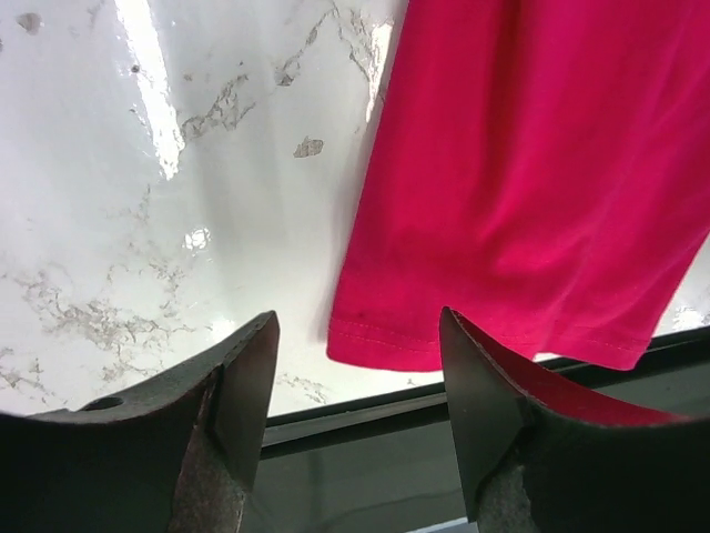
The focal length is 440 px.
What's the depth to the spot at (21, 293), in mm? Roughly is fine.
161mm
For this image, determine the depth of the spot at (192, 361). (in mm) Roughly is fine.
99mm
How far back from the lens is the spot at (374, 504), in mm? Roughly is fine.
284mm
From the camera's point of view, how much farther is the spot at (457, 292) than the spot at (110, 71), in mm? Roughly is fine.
62mm
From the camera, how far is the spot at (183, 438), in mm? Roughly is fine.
71mm
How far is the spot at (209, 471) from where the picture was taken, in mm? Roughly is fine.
83mm
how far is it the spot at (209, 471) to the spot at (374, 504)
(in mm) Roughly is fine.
235mm
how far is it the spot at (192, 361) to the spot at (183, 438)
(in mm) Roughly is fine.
30mm
